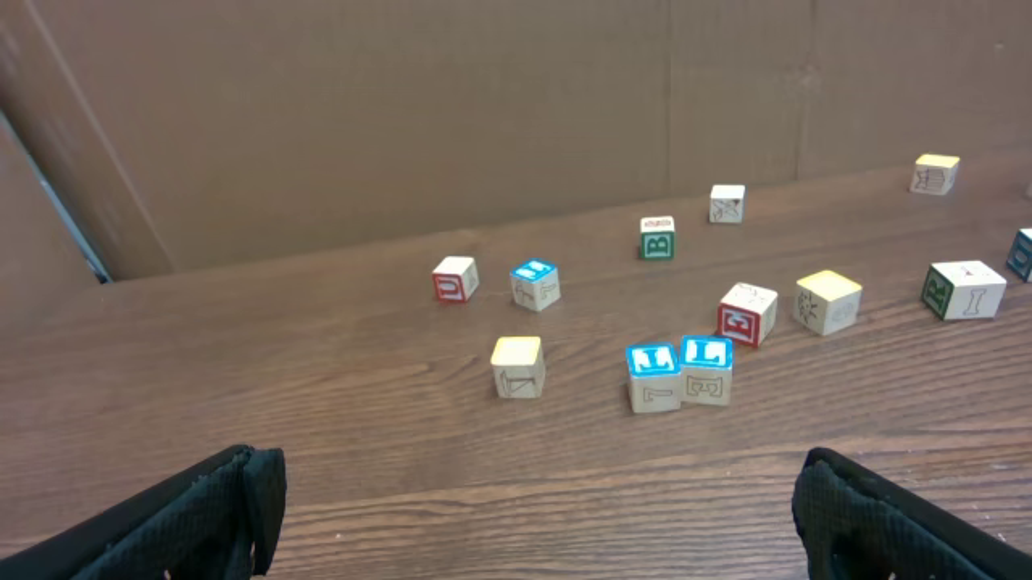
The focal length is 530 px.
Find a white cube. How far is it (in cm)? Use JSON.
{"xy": [536, 276], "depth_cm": 43.4}
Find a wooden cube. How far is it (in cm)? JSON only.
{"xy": [826, 306], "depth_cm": 35.1}
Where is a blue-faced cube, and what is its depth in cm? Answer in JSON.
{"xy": [657, 387], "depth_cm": 31.3}
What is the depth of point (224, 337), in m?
0.49
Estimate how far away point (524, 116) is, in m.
0.57
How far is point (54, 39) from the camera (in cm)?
55.3
